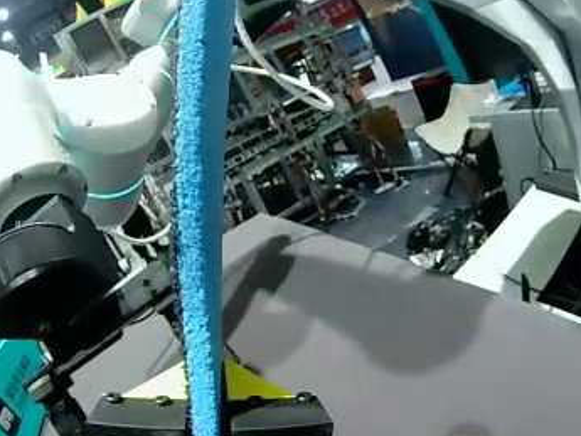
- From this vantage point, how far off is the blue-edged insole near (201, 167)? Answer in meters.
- 0.061 m or so.
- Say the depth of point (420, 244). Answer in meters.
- That's 1.718 m.
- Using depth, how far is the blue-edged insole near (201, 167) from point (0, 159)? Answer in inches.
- Straight line: 7.9 in.
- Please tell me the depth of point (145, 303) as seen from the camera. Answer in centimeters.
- Point (145, 303) sits about 18.7 cm away.
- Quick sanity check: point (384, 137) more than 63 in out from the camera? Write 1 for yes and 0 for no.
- 1
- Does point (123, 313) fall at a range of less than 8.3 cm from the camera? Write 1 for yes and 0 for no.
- 0
